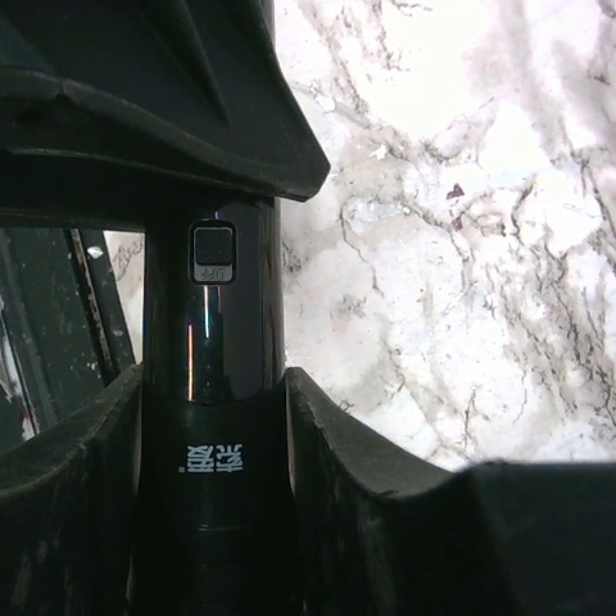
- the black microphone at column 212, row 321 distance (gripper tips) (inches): 1.5
